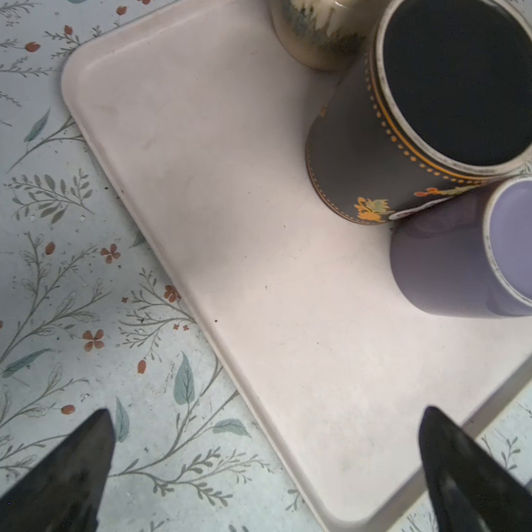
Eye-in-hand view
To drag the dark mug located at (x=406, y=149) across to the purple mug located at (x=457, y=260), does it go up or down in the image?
down
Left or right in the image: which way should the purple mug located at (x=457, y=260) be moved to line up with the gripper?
left
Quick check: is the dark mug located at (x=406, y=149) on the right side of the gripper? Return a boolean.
true
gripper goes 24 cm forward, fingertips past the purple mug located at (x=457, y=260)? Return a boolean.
true
